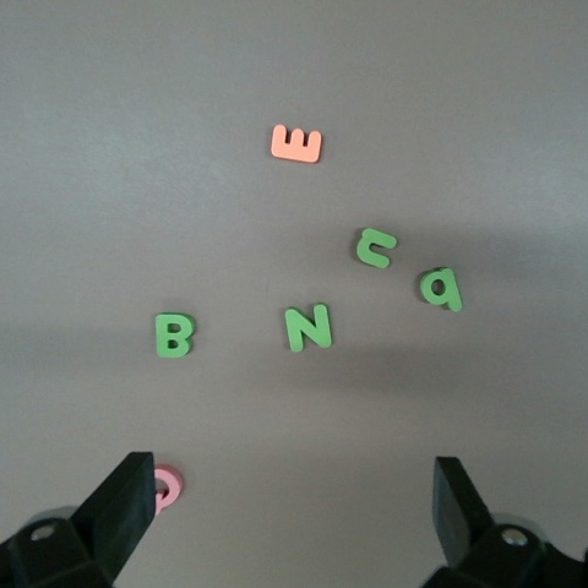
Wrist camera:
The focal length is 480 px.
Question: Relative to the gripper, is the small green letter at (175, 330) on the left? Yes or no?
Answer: Yes.

